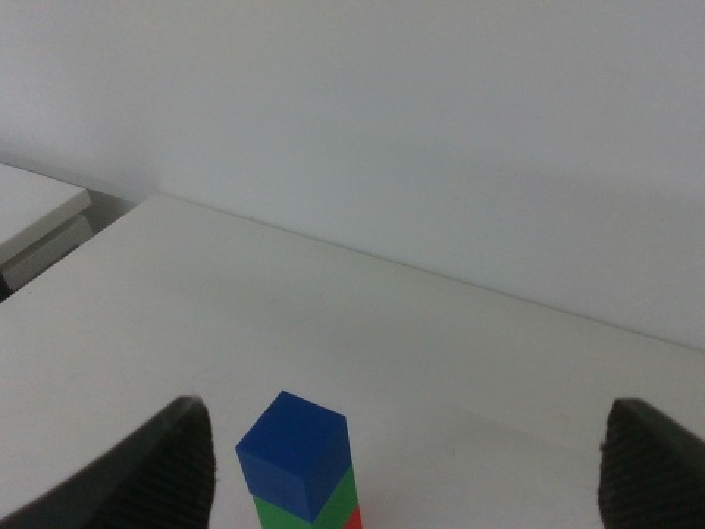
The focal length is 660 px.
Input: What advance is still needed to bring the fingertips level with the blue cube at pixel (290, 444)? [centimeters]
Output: 22.8 centimeters
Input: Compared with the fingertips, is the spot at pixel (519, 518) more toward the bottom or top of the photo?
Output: Bottom
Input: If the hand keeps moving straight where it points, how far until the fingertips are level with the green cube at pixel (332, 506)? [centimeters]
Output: 23.8 centimeters
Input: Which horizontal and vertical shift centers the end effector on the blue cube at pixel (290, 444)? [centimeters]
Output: Left: 5.7 centimeters, then down: 16.3 centimeters
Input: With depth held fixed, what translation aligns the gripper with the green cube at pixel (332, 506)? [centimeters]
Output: Left: 3.4 centimeters, then down: 21.6 centimeters
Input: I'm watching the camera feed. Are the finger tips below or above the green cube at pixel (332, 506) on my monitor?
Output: Above
